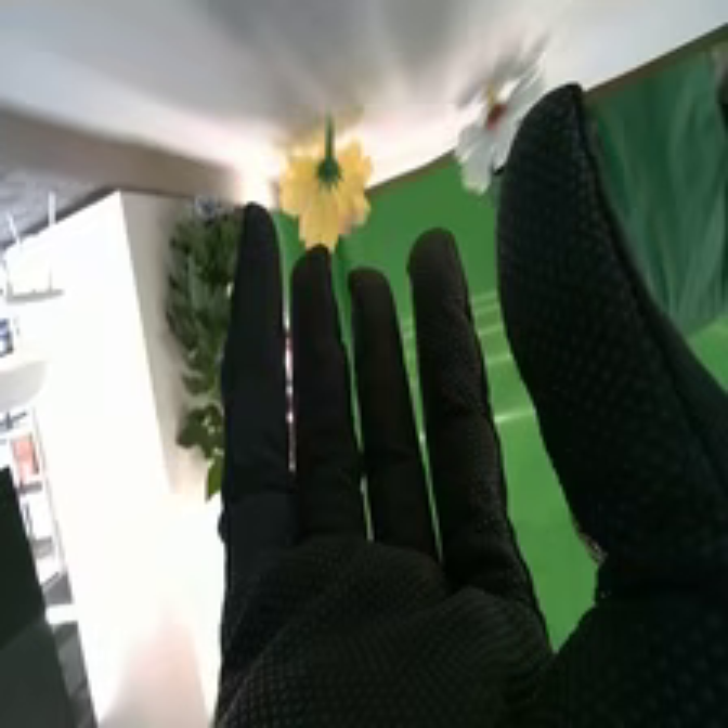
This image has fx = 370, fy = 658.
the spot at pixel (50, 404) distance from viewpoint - 2.68 m.
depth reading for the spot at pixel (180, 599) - 2.70 m.
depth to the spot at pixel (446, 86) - 0.17 m.
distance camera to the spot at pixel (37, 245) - 2.57 m.
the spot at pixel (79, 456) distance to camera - 2.69 m.
